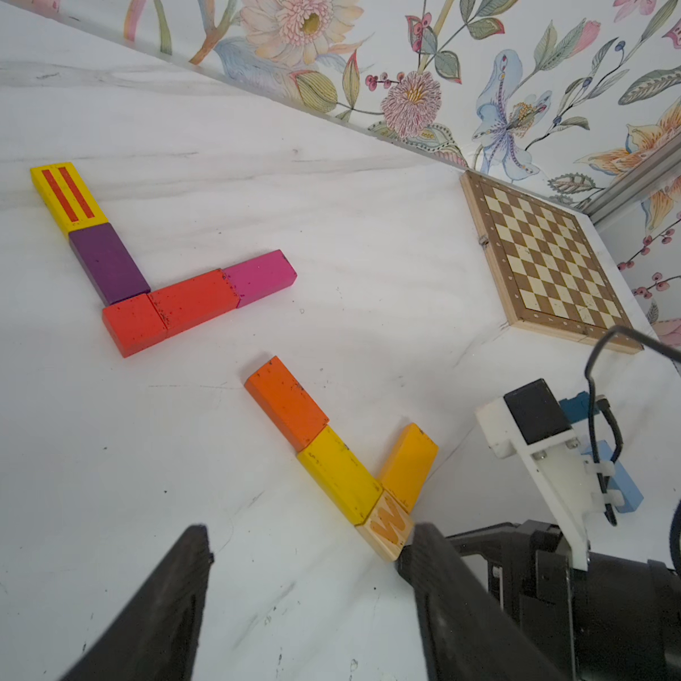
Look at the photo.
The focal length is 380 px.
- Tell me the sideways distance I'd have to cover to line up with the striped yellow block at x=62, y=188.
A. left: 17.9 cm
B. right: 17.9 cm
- A. left: 17.9 cm
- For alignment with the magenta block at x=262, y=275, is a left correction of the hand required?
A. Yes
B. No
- A. Yes
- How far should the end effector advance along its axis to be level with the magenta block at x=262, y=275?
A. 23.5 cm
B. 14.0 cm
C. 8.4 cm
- A. 23.5 cm
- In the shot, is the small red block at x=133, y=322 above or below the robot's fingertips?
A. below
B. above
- B. above
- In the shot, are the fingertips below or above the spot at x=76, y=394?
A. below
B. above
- A. below
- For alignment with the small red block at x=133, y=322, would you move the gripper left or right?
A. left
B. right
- A. left
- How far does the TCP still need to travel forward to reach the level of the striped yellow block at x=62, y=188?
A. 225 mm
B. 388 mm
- A. 225 mm
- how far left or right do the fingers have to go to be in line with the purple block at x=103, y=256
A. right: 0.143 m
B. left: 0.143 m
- B. left: 0.143 m
